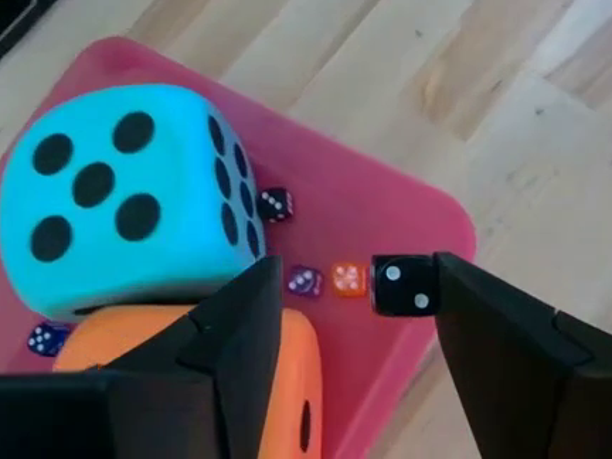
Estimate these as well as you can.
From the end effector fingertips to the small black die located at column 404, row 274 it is 1.2 cm.
